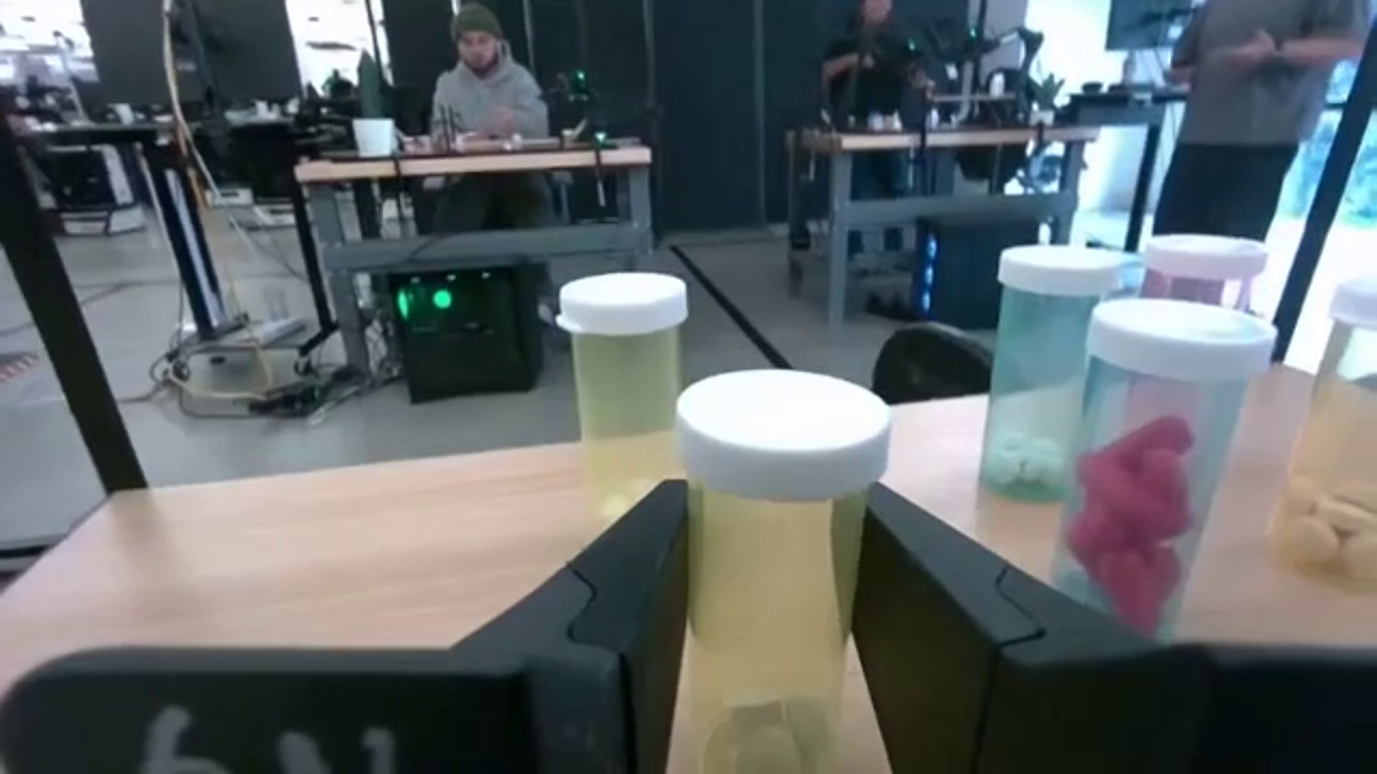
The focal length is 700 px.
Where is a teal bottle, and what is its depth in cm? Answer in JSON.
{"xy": [1051, 407], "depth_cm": 17.4}
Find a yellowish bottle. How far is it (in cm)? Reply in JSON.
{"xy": [779, 549], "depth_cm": 9.1}
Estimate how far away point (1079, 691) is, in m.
0.050
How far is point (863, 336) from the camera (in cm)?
297.3
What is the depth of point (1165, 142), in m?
3.631
